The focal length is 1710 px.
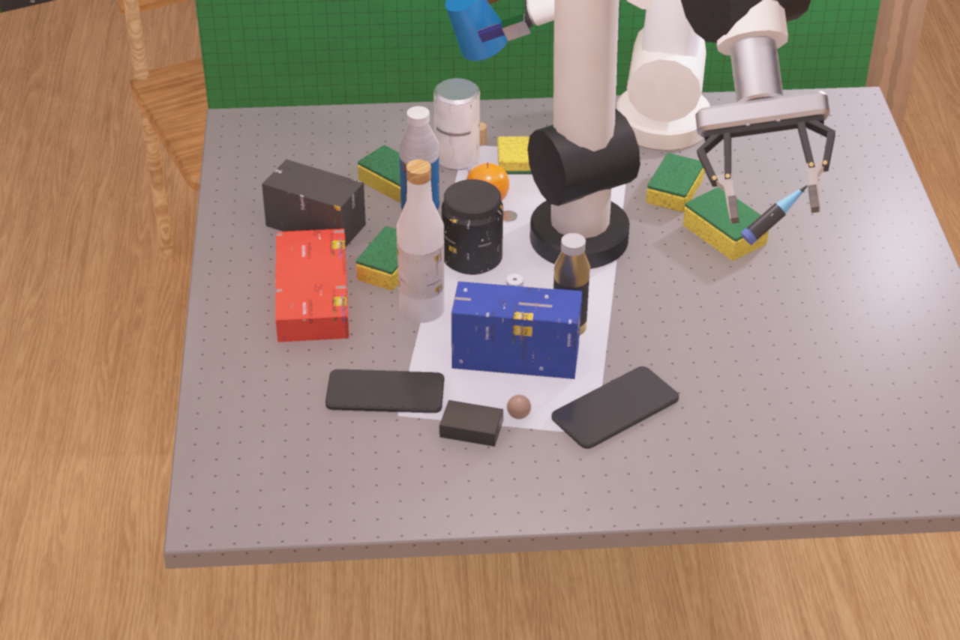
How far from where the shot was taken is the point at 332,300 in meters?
2.22

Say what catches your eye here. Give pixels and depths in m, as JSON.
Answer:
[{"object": "bottle", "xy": [420, 249], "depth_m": 2.166}, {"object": "cup", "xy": [469, 25], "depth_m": 2.498}]

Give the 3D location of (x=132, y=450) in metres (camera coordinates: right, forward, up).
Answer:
(-0.664, 3.257, -0.250)

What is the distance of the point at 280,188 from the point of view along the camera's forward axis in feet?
7.69

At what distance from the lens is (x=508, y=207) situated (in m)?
2.44

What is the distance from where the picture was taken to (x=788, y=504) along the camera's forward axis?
6.570 ft

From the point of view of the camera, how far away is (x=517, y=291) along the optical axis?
2.15 m

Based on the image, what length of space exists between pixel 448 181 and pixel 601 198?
28.6cm

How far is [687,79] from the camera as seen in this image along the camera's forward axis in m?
2.47

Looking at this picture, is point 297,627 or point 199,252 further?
point 297,627

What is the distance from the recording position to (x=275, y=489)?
6.620 ft

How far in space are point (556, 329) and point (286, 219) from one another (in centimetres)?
47.3

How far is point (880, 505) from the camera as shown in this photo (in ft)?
6.57

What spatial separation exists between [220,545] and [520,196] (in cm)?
75.6

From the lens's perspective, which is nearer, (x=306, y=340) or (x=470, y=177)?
(x=306, y=340)

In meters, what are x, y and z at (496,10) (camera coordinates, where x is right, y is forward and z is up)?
(0.025, 2.658, 0.483)

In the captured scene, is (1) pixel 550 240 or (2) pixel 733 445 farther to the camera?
(1) pixel 550 240

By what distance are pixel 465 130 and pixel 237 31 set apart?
442 millimetres
